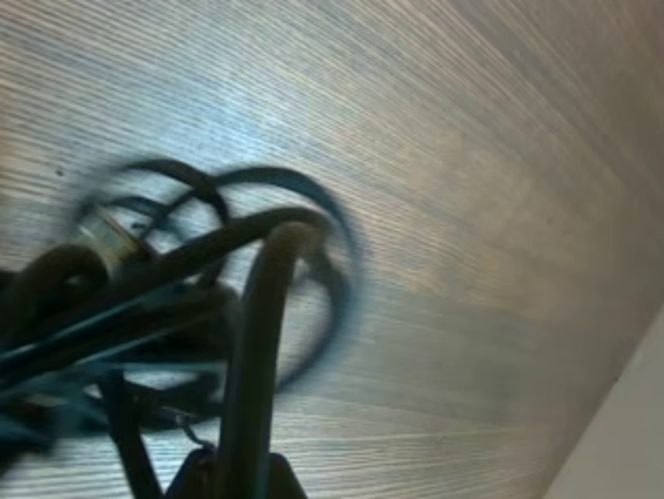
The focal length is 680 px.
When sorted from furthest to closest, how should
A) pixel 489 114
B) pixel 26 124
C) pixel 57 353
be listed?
pixel 489 114, pixel 26 124, pixel 57 353

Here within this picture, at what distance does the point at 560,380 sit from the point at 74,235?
1.976 feet

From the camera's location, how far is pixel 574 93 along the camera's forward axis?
19.00 inches

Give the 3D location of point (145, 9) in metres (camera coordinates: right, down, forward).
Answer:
(-0.068, -0.087, 0.239)

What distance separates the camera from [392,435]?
536mm

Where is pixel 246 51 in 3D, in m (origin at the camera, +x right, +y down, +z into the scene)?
(-0.036, -0.082, 0.279)

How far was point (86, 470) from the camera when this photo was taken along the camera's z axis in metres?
0.322

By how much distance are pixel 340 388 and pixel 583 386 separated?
0.454 metres

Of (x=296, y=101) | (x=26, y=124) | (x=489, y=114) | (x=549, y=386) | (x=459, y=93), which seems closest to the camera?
(x=26, y=124)

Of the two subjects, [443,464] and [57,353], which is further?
[443,464]

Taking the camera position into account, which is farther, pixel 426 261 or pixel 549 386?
pixel 549 386

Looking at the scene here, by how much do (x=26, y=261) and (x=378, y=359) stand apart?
27.0 cm

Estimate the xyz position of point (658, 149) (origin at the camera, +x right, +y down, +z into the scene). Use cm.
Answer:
(28.3, -8.7, 63.4)

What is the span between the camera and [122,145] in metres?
0.257

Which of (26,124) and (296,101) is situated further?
(296,101)

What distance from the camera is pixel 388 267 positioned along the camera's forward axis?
42.4 cm

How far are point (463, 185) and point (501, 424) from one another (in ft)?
1.097

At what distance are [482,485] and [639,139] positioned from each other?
377mm

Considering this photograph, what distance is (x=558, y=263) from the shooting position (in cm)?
59.6

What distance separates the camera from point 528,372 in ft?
2.195

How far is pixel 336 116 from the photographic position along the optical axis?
0.332 meters

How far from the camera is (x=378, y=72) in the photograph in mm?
339

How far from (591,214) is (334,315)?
294 mm
